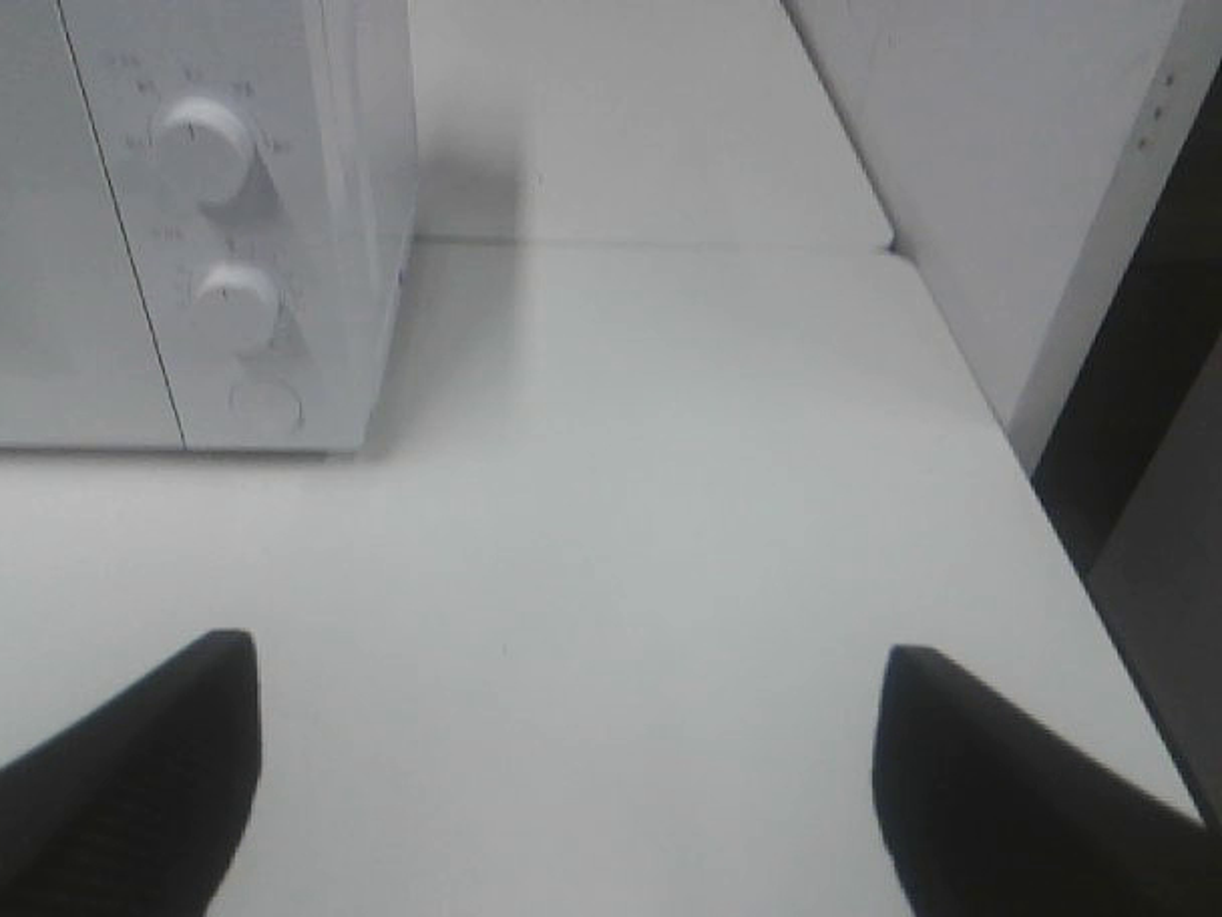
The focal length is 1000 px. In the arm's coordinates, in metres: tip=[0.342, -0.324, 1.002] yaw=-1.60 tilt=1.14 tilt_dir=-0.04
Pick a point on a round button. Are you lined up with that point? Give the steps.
Round button: at (206, 149)
Where the gripper would land if it went straight down: below the picture
Gap right in the picture ≈ -0.142 m
Gap up in the picture ≈ 0.310 m
Picture right, in the arm's axes = (cos(yaw), sin(yaw)) = (cos(-1.60), sin(-1.60)) = (-0.029, -1.000)
Picture up, in the arm's axes = (-sin(yaw), cos(yaw)) = (1.000, -0.029)
Move = gap right × picture right + gap up × picture up = -0.142 × (-0.029, -1.000) + 0.310 × (1.000, -0.029) = (0.314, 0.133) m
New position = tip + move = (0.342, -0.324) + (0.314, 0.133) = (0.656, -0.191) m
Distance to move = √(0.314² + 0.133²) = 0.341 m
Lined up (within 0.02 m)? 0.341 ≥ 0.02, so no
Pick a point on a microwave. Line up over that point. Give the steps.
Microwave: at (179, 179)
Where the gripper would land if it went straight down: below the picture
Gap right in the picture ≈ -0.155 m
Gap up in the picture ≈ 0.309 m
Picture right, in the arm's axes = (cos(yaw), sin(yaw)) = (cos(-1.60), sin(-1.60)) = (-0.029, -1.000)
Picture up, in the arm's axes = (-sin(yaw), cos(yaw)) = (1.000, -0.029)
Move = gap right × picture right + gap up × picture up = -0.155 × (-0.029, -1.000) + 0.309 × (1.000, -0.029) = (0.313, 0.146) m
New position = tip + move = (0.342, -0.324) + (0.313, 0.146) = (0.655, -0.178) m
Distance to move = √(0.313² + 0.146²) = 0.345 m
Lined up before the move (within 0.02 m)? 0.345 ≥ 0.02, so no
